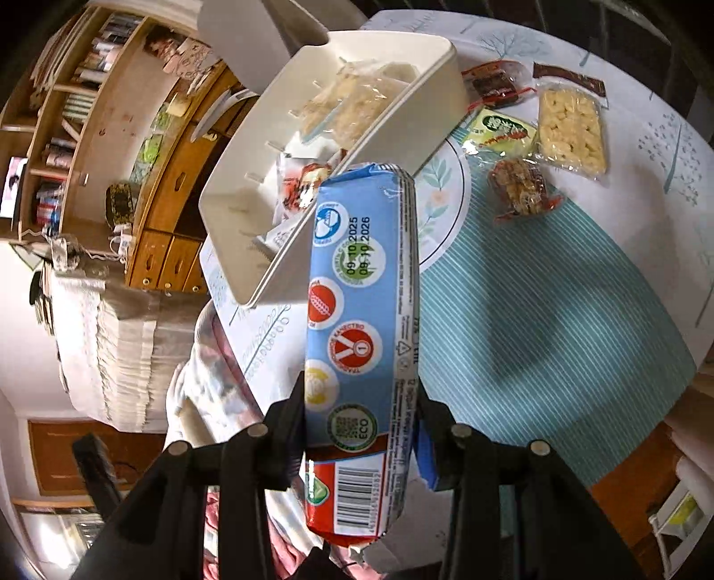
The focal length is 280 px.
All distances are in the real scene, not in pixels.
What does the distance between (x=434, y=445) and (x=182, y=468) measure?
0.08m

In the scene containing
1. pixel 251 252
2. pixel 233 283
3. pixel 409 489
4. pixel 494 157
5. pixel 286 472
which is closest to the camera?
pixel 286 472

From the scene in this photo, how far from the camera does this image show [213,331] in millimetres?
675

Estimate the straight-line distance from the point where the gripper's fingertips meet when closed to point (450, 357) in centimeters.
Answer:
11.2

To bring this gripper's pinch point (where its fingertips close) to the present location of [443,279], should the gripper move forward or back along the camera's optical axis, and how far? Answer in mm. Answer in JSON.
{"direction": "forward", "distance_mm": 91}

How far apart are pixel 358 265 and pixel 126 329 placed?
1.53 meters

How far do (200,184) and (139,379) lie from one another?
4.129 feet

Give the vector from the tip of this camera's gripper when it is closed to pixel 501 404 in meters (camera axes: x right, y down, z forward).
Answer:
(0.112, 0.040, 0.055)

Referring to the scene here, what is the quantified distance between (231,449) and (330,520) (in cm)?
5.2

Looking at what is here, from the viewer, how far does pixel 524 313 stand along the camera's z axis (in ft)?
0.59

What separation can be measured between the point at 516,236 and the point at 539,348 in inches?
3.49

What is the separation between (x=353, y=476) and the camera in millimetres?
83

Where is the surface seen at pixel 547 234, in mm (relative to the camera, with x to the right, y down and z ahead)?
(148, -57, 170)

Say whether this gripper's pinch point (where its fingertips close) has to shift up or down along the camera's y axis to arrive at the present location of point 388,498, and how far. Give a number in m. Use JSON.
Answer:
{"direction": "down", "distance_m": 0.033}

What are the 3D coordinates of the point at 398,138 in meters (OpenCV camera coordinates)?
(0.030, -0.123, 0.171)

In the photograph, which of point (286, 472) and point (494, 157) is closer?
point (286, 472)

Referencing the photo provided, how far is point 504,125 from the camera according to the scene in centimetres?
17.1

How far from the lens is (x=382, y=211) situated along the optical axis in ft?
0.30

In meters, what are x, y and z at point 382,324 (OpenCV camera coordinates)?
(0.008, 0.005, 0.088)

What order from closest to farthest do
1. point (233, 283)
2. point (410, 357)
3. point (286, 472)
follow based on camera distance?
1. point (286, 472)
2. point (410, 357)
3. point (233, 283)

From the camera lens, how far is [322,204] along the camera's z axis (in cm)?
9.8

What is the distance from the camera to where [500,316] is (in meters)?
0.19

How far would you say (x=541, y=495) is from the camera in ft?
0.15

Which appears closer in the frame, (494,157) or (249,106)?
(494,157)

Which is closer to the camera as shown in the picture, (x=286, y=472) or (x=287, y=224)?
(x=286, y=472)

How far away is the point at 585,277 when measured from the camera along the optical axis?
152 millimetres

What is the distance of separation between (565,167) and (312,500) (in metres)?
0.27
